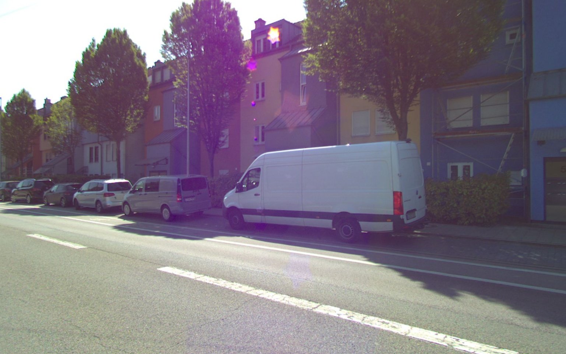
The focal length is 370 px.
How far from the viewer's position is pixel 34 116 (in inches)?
1504

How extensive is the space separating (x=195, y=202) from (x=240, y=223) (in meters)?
3.42

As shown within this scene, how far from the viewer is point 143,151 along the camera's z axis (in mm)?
31939

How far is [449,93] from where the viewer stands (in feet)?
53.7

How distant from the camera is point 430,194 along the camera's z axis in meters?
10.1

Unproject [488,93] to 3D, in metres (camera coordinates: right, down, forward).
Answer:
(8.26, -3.27, 15.53)

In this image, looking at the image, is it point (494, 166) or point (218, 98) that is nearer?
point (494, 166)

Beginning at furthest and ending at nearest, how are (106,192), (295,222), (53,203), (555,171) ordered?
(53,203)
(106,192)
(555,171)
(295,222)

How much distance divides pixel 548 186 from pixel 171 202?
13.3 meters

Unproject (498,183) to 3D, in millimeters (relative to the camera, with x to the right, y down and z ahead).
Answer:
(6527, 191, 11782)

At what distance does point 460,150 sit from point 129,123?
22319mm

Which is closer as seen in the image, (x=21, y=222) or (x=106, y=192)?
(x=21, y=222)

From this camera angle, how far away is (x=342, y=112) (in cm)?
1936

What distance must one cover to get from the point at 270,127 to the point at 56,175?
24173 mm

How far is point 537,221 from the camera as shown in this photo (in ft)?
40.8

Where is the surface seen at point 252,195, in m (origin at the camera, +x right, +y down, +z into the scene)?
(-1.04, 0.58, 12.16)

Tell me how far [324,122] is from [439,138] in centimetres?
519

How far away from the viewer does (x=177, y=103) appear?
26077 millimetres

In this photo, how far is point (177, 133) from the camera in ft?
83.9

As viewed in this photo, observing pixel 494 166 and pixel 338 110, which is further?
pixel 338 110

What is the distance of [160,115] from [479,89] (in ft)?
73.7

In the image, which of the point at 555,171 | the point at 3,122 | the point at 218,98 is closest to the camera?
the point at 555,171

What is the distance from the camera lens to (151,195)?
15.8 metres
